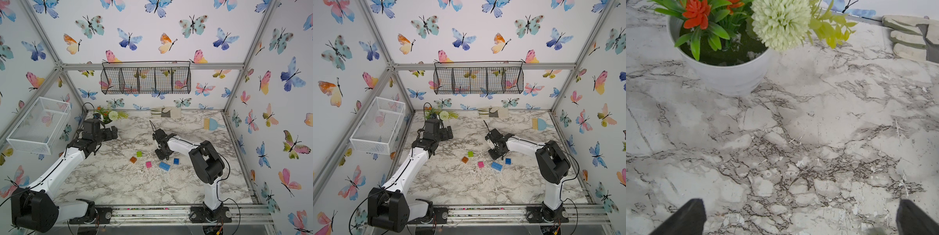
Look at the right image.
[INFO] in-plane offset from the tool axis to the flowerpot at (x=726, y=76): 8.4 centimeters left, then 0.0 centimeters up
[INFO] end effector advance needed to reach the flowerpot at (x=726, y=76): 15.7 centimeters
